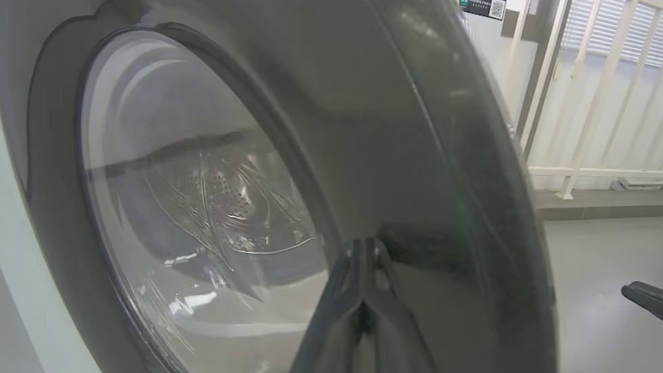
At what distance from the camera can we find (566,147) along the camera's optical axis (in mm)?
1568

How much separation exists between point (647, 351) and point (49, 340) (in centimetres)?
122.0

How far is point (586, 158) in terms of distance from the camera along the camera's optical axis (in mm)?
1624

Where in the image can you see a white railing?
(607, 94)

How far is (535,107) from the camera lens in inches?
56.79

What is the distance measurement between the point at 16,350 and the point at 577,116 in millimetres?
2147

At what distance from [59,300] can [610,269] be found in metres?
1.503

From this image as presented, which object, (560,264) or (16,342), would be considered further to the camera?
(560,264)

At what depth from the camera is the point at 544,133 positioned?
1.519 meters

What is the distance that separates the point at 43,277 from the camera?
39.6 cm

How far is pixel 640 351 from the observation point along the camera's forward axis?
733 millimetres

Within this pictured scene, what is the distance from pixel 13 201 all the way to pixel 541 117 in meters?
1.781

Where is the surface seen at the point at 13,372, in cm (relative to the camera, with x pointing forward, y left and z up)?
(64.0, 60.8, -35.5)

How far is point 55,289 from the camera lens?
405 millimetres

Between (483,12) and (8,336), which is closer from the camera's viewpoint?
(483,12)

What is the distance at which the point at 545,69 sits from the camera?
1.393 metres

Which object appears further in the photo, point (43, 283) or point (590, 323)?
point (590, 323)

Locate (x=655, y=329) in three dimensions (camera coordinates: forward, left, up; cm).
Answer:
(80.2, -90.2, -39.9)
